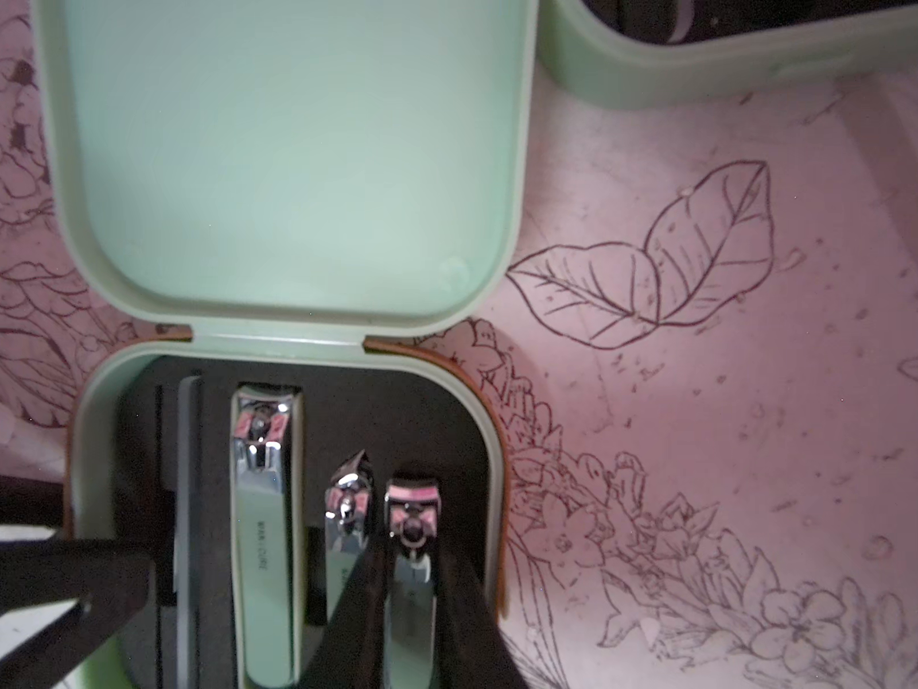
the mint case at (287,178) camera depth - 8.8 cm.
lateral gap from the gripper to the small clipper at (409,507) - 0.1 cm to the left.
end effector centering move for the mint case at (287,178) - 2.9 cm to the left, 7.8 cm up.
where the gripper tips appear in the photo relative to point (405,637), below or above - Above.
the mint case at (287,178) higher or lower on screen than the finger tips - Higher.
